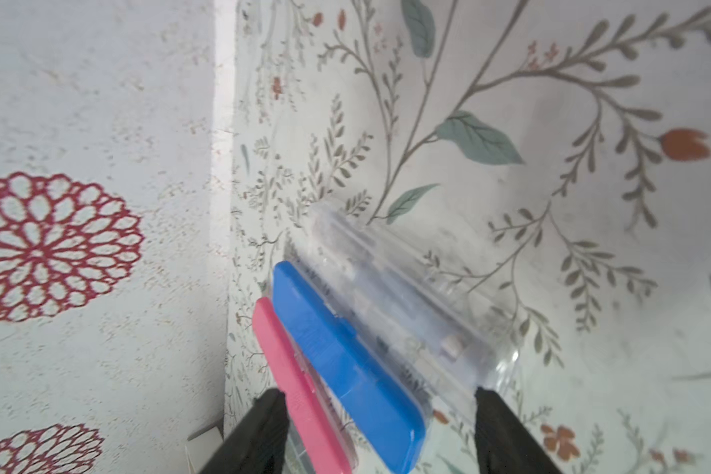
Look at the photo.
What's the approach distance from the fingertips to the blue case at (345, 363)? Give it in inches. Reply in plain English. Approximately 3.4 inches.
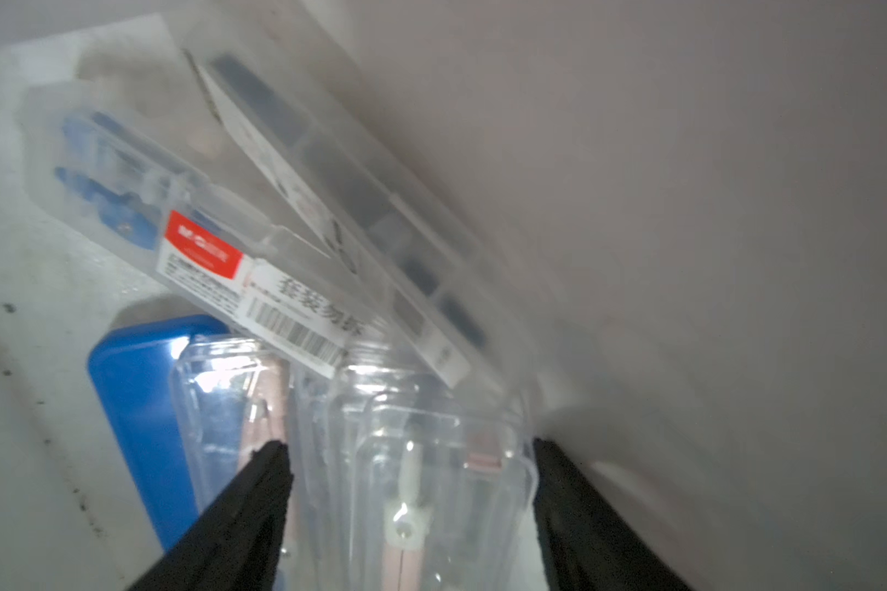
What's the approach distance from the fingertips to the blue case at (133, 383)? Give it in inches. Reply in plain English. Approximately 1.1 inches.
